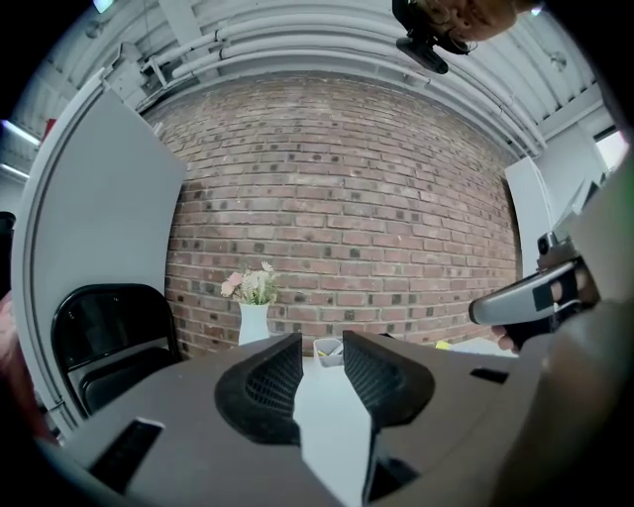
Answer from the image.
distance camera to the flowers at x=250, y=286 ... 13 in
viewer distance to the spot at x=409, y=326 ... 21 in
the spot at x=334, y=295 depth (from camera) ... 21 in
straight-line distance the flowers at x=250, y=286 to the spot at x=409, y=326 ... 24 in
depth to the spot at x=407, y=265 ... 22 in
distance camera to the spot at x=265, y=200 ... 22 in
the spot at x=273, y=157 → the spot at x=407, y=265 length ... 29 in
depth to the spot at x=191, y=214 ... 21 in
